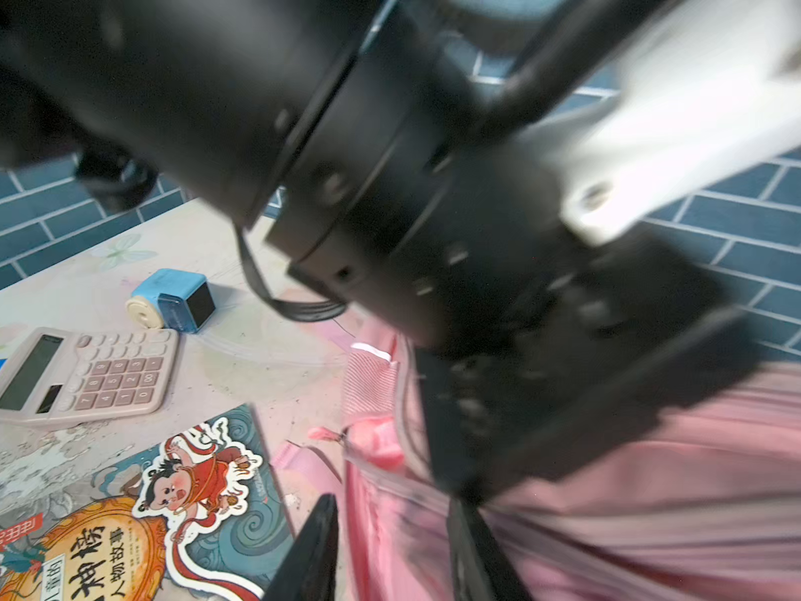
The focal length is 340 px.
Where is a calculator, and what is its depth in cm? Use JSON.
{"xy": [71, 378], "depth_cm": 37.1}
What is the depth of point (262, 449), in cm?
33.7
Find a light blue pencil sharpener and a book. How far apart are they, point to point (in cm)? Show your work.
Light blue pencil sharpener: at (171, 301), depth ≈ 42.5 cm
Book: at (171, 527), depth ≈ 28.8 cm
Offset across the image ≈ 20.2 cm
Depth offset = 42.5 − 28.8 = 13.7 cm
Total distance = √(offset across the image² + depth offset²) = √(20.2² + 13.7²) = 24.4 cm
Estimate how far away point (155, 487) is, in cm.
30.9
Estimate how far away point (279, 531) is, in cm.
28.8
